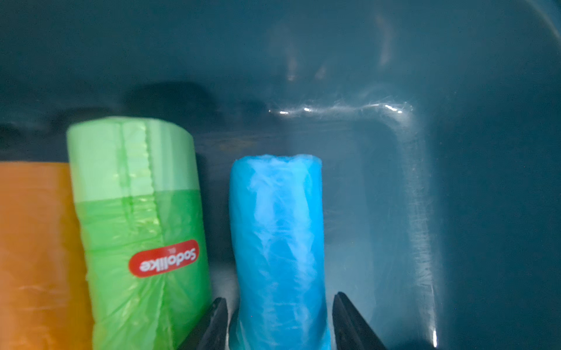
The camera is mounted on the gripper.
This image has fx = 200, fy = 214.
If the green roll at x=139, y=218 were stacked directly on top of the blue roll at x=275, y=227, which way would the green roll at x=139, y=218 have to shift sideways in the image: left or right? -> right
Suppose the green roll at x=139, y=218 and the blue roll at x=275, y=227 switched positions. On which side of the green roll at x=139, y=218 would the blue roll at x=275, y=227 then be, right or left? -> left
